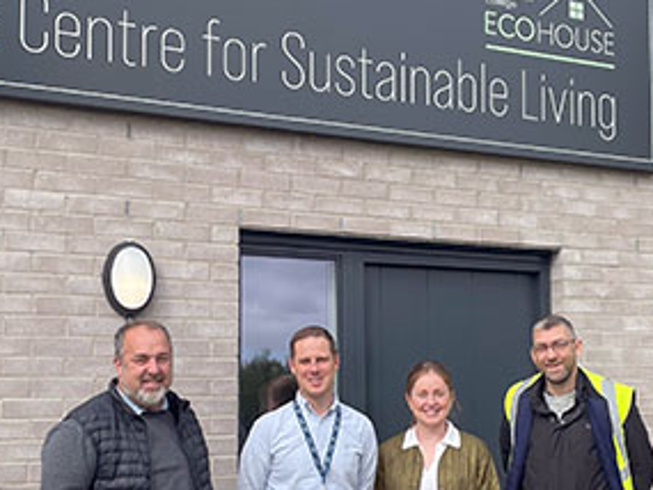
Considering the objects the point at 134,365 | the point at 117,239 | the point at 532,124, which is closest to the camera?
the point at 134,365

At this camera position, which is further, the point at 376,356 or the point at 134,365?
the point at 376,356

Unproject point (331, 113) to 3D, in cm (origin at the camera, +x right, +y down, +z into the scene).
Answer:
(3, -62, 525)

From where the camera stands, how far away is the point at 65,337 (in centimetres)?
461

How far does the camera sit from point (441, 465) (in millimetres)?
4482

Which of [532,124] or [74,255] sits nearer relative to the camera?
[74,255]

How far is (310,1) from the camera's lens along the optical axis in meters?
5.29

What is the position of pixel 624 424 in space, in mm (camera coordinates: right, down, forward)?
(1344, 810, 4807)

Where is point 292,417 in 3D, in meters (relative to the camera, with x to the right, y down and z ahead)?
(-0.14, 0.70, 4.37)

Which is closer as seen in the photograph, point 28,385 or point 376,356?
point 28,385

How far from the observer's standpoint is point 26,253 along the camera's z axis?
15.1 feet

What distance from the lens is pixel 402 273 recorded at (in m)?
5.56

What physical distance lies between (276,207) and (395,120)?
2.54 ft

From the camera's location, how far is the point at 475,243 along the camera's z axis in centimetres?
562

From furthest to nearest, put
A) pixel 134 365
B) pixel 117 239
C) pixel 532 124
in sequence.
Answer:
pixel 532 124 > pixel 117 239 > pixel 134 365

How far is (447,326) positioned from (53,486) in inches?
97.5

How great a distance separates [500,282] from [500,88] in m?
1.02

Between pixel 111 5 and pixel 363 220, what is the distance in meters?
1.49

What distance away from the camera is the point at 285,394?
5.15 m

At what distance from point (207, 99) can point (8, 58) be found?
2.77 ft

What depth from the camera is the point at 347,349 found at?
209 inches

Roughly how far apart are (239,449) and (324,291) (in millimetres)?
893

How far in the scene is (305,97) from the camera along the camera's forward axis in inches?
204
